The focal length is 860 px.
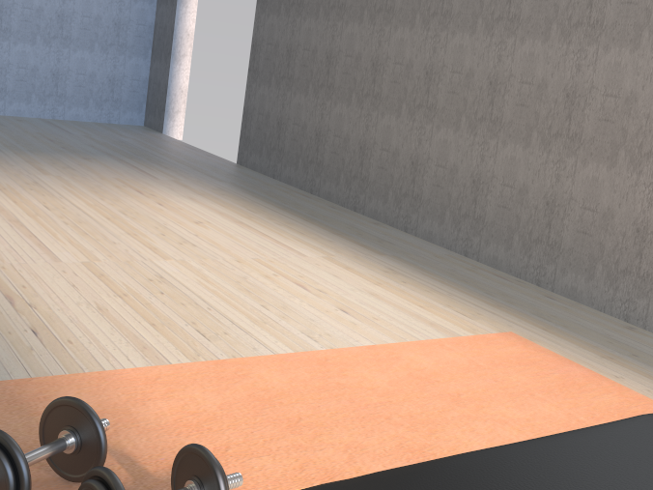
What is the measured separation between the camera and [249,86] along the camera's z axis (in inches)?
246

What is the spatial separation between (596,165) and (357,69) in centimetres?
189

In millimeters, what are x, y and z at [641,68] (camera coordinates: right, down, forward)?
(1306, -731, 3485)

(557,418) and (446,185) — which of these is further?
(446,185)

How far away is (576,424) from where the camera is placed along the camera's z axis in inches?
95.8

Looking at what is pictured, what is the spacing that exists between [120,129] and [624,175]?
495 centimetres

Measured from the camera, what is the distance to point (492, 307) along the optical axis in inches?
138

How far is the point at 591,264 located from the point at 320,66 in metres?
2.46

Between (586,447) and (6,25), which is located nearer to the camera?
(586,447)

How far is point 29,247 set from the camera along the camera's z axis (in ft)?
11.2

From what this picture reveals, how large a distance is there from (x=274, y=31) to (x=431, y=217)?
2.13m

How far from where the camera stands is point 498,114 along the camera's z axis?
4.17 m

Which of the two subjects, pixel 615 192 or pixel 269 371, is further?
pixel 615 192

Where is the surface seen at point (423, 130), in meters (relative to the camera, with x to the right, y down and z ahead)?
(0.53, -0.62, 4.64)

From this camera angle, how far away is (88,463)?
5.70ft

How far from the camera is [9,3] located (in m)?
7.03

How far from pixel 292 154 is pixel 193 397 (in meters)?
3.66

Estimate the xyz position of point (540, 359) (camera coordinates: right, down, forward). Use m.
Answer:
(0.73, 0.39, 2.95)

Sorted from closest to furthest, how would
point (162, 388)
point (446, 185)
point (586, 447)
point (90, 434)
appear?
point (586, 447) < point (90, 434) < point (162, 388) < point (446, 185)

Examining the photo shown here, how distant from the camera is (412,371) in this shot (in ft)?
8.74

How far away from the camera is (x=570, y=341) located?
3.20 meters

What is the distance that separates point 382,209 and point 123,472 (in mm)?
3270

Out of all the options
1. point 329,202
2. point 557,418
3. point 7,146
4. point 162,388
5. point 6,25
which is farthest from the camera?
point 6,25
